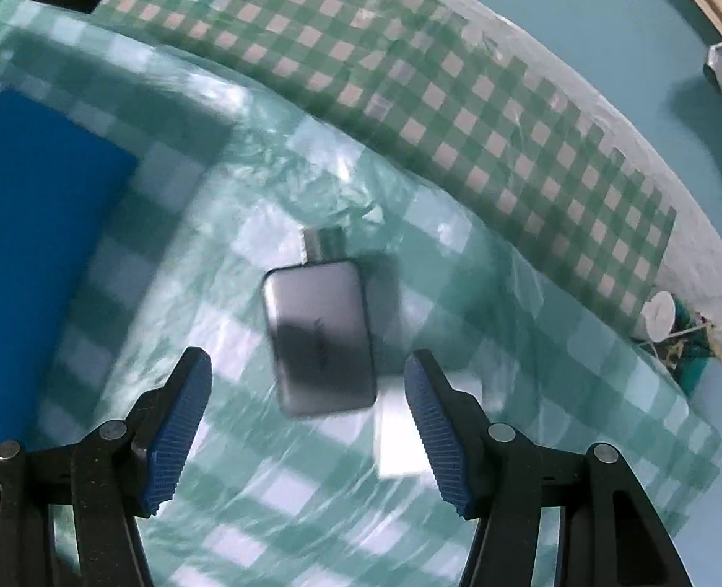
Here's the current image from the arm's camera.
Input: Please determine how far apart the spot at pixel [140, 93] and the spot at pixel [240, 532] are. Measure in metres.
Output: 0.264 m.
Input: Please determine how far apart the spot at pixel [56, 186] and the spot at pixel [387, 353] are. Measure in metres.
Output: 0.171 m.
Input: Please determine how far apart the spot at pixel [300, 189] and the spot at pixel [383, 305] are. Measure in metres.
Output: 0.069 m.
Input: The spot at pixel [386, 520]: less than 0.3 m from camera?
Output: Yep.
